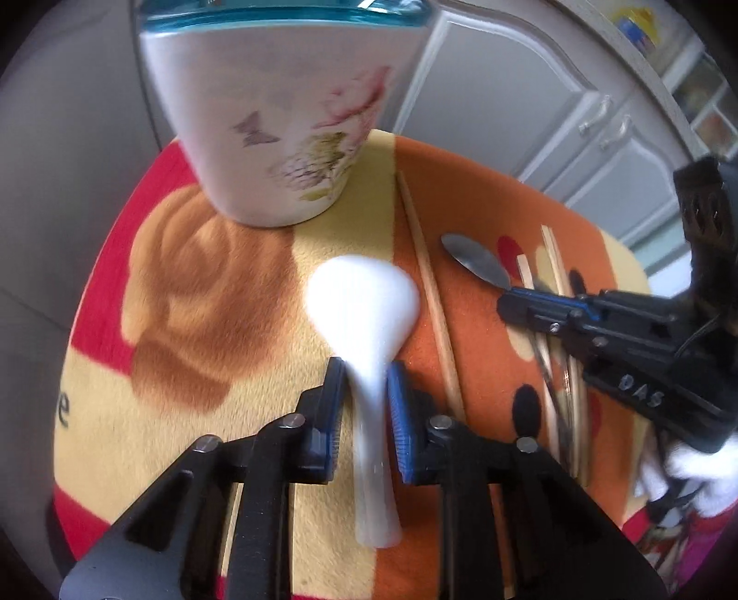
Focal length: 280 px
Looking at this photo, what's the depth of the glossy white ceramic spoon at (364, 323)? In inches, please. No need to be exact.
5 in
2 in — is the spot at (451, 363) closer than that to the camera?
no
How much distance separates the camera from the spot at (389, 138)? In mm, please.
199 mm
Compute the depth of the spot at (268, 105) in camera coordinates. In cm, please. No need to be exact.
7 cm
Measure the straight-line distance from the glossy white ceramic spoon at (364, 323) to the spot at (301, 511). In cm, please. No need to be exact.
9 cm
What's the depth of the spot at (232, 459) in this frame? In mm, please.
65 mm
